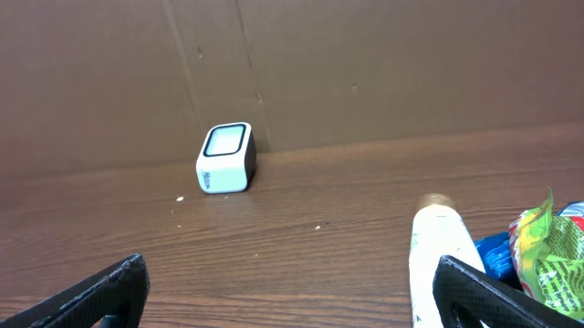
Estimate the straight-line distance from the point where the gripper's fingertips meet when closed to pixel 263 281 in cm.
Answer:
25.4

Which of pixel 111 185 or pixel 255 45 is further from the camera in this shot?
pixel 111 185

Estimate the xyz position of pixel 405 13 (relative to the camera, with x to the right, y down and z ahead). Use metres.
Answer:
(0.199, -0.256, 0.502)

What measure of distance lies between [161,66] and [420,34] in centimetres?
50.6

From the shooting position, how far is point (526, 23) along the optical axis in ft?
1.57

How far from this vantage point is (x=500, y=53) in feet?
1.65

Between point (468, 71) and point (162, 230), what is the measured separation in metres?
0.58

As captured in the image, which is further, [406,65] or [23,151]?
[23,151]

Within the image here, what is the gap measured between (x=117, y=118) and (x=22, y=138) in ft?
0.98

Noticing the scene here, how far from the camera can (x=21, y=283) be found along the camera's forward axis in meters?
0.40

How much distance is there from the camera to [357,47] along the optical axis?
1.766ft

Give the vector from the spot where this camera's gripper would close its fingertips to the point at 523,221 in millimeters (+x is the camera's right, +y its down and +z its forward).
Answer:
(201, 16, 156)

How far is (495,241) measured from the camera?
282 mm

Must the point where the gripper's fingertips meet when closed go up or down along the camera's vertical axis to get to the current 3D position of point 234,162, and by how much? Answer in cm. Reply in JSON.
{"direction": "up", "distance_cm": 3.5}

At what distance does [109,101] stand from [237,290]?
56.6 centimetres

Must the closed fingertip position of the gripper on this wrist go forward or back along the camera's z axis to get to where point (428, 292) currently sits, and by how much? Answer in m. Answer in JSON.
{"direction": "forward", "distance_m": 0.136}

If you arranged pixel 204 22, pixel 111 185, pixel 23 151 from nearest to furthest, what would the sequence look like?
pixel 204 22 < pixel 111 185 < pixel 23 151

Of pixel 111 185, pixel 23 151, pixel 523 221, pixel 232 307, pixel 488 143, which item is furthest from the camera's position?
pixel 23 151

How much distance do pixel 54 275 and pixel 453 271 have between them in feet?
1.66

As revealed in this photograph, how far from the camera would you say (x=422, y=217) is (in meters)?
0.32

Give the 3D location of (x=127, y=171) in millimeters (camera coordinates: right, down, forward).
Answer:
(-388, 22, 706)

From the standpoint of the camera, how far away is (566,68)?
1.632 ft

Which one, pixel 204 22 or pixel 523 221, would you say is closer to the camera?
pixel 523 221

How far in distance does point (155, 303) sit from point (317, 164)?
1.132 ft

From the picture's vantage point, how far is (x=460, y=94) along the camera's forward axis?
1.779ft

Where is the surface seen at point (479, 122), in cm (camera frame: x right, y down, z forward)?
(36.1, -7.6, 55.7)

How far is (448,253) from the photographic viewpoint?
25.3cm
